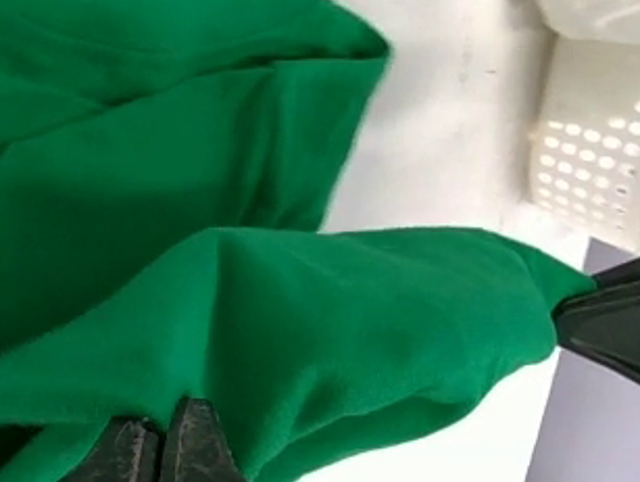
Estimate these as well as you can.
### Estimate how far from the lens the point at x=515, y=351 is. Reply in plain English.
From where the picture was taken, the point at x=515, y=351 is about 24 cm away.

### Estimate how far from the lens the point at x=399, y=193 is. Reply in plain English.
From where the picture was taken, the point at x=399, y=193 is about 42 cm away.

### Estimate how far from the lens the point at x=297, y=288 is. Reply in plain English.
From where the picture was taken, the point at x=297, y=288 is about 18 cm away.

